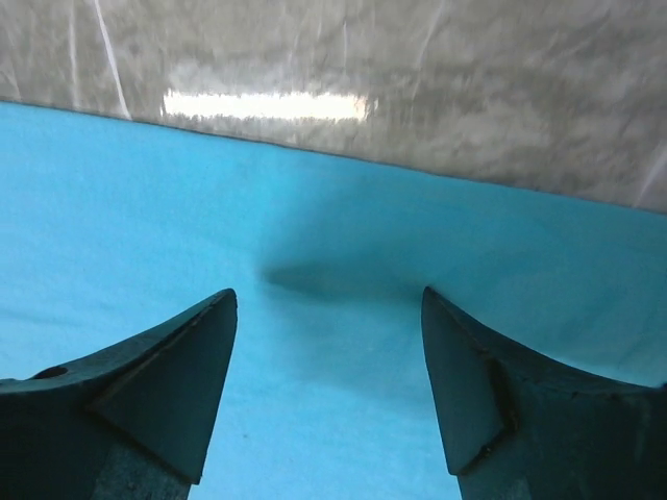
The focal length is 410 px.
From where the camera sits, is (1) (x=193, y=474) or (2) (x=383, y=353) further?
(2) (x=383, y=353)

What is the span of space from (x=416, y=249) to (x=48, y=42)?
0.509 feet

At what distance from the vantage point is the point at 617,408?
4.4 centimetres

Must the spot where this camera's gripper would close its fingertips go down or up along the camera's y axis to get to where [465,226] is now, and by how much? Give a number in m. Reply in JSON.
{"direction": "up", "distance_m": 0.026}

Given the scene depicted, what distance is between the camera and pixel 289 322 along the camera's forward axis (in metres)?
0.17

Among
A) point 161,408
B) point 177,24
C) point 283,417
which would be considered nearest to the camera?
point 161,408

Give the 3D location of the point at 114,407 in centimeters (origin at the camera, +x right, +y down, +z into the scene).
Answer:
(-3.9, 2.8, 7.0)

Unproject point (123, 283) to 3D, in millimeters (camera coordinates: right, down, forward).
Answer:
(-97, 16, 182)

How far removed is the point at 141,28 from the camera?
0.462 ft

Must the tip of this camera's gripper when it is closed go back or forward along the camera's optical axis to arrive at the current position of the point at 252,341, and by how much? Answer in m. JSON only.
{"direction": "forward", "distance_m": 0.027}

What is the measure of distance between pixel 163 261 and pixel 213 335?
66 mm

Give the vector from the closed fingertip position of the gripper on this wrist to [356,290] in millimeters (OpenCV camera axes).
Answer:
(11, -2, 7)

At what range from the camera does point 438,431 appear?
0.17 meters

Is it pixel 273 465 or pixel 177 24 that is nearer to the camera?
pixel 177 24

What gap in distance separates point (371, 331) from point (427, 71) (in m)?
0.10

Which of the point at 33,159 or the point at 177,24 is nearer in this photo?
the point at 177,24

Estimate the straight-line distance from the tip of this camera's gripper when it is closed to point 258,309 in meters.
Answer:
0.04

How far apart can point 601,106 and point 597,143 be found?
0.01m

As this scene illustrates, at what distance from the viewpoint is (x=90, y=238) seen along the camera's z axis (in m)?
0.18

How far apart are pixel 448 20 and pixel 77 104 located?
0.455 ft

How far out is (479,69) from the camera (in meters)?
0.12

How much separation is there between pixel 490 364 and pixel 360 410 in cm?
10.9

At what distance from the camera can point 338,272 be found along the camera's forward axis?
15.6 cm

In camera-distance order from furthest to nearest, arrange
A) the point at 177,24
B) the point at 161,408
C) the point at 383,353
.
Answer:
the point at 383,353 > the point at 177,24 > the point at 161,408

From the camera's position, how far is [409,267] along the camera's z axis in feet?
0.49

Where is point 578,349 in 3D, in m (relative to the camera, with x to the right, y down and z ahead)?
(0.085, 0.036, 0.145)

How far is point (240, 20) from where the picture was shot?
132mm
